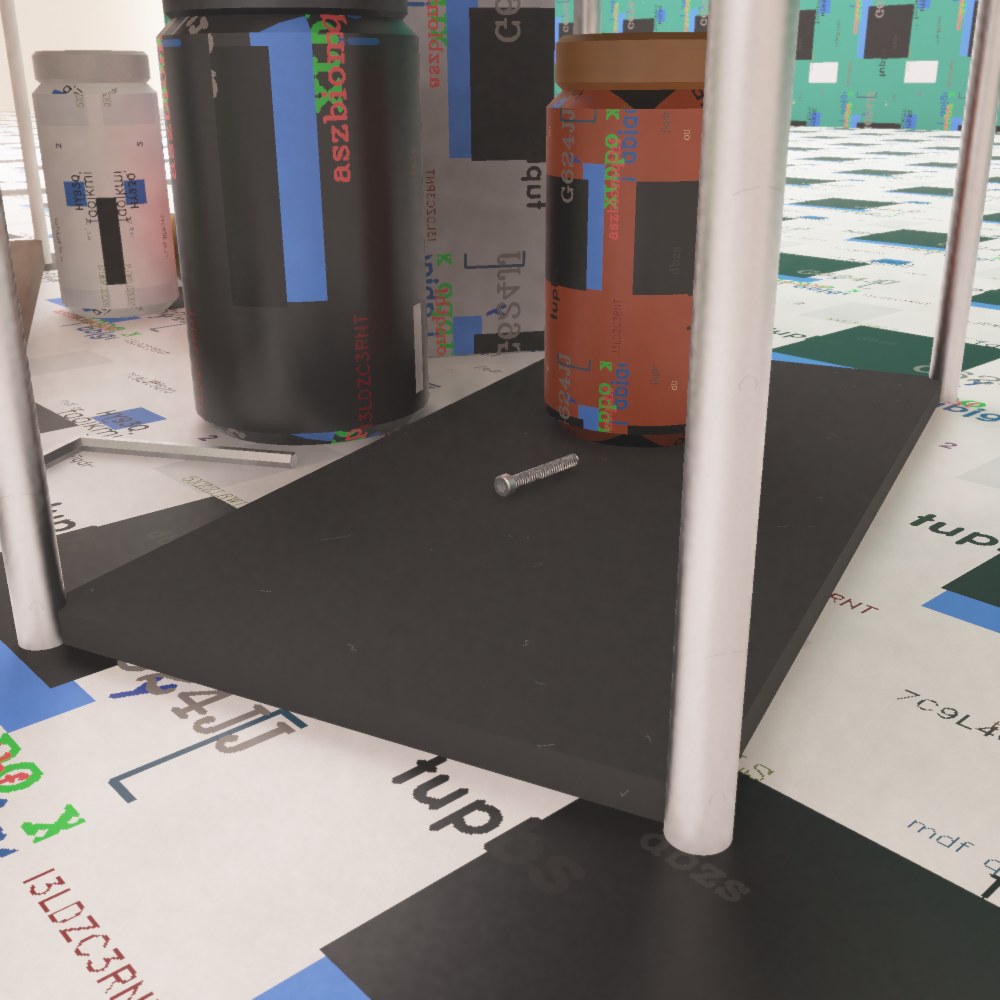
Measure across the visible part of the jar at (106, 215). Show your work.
Real span ≈ 13.0 cm
Edges: (89, 50), (118, 317)
Span in the image = √((118 - 89)² + (317 - 50)²) = 269 px
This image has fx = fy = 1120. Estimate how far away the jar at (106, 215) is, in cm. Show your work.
Depth = focal length × real span / span in the image = 1120 × 13.0 / 269 = 54.1 cm
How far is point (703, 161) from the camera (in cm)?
14.7
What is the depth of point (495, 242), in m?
0.491
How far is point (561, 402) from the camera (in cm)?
35.8
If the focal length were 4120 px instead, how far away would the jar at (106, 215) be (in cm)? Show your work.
Depth = focal length × real span / span in the image = 4120 × 13.0 / 269 = 199.1 cm
